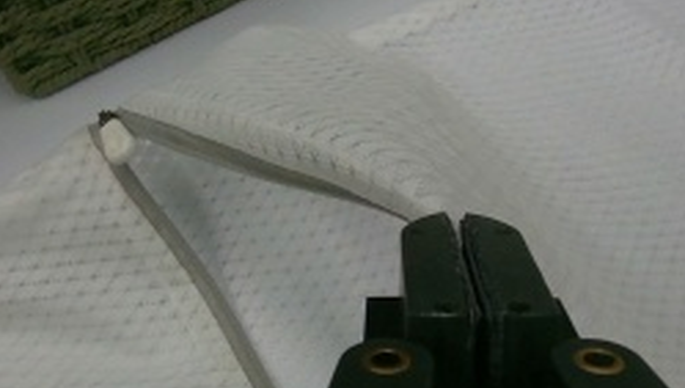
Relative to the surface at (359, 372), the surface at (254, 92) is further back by 13.4cm.
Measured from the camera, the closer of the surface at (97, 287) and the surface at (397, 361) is the surface at (397, 361).
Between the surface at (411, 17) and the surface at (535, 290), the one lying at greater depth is the surface at (411, 17).
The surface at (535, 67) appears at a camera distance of 24.8cm.
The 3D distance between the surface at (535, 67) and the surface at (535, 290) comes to 18.7cm.
